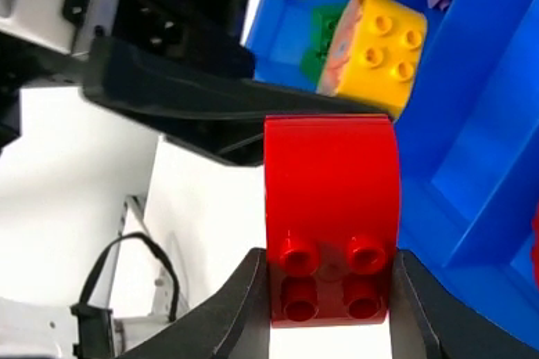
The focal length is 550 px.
**Starting at the camera, which would the arm touch after the longer straight move, the glossy red lego at (330, 167) or the yellow lego at (374, 56)?**
the yellow lego

**Suppose a leash fixed at the camera lets a toy go as far as the glossy red lego at (330, 167) at most. Could the toy get to the yellow lego at (374, 56)?**
no

**Would the left arm have the shorter reach to the yellow lego at (374, 56), if arms stood at the photo's left and right edges?**
no

